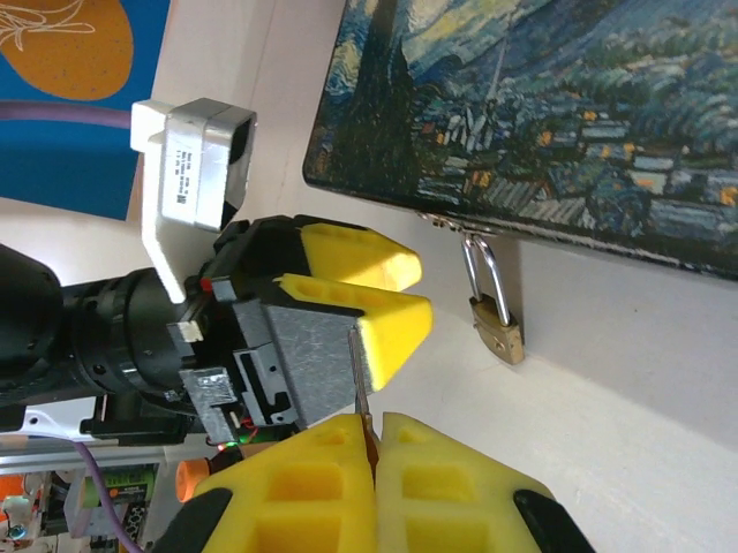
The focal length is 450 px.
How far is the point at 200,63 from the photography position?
0.67 metres

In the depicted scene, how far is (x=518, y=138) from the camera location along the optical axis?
0.14 metres

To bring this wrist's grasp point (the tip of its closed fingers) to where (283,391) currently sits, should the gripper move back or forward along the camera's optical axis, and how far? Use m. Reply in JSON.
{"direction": "forward", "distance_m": 0.083}

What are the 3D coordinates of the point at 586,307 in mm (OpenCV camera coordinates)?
(98, 14, 200)

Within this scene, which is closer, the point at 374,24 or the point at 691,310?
the point at 691,310

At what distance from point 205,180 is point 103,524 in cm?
85.7

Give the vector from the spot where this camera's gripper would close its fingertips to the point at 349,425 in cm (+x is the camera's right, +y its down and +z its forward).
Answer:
(-0.5, -0.6, -0.9)

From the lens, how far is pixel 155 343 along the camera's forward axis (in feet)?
0.63

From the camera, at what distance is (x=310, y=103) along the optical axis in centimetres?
48.8

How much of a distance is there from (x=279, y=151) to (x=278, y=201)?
6.7 centimetres

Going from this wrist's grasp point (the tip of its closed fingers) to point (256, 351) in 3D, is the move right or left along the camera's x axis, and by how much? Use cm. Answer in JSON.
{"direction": "left", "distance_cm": 4.2}

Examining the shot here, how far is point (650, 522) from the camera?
0.17m

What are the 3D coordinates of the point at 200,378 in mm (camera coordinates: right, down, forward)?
(-62, 39, 168)

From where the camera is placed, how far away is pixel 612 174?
0.364 ft

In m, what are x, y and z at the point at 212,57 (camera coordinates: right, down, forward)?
(-0.229, -0.327, 0.672)

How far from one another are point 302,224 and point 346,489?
175 mm

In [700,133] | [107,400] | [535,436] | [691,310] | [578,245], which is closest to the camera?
[700,133]

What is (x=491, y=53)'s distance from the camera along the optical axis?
15.3cm

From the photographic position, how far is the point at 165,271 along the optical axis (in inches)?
7.01

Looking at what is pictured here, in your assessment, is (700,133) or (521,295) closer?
(700,133)

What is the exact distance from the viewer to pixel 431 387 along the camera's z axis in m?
0.27

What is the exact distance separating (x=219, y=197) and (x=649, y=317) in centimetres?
17.3

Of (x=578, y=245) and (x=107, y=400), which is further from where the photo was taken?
(x=107, y=400)

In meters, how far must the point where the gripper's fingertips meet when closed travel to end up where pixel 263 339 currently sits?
0.09

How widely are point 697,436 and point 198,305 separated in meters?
0.19

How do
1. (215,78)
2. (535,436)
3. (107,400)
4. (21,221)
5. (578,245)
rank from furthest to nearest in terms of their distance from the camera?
(215,78) > (21,221) > (107,400) > (535,436) > (578,245)

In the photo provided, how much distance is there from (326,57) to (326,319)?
397mm
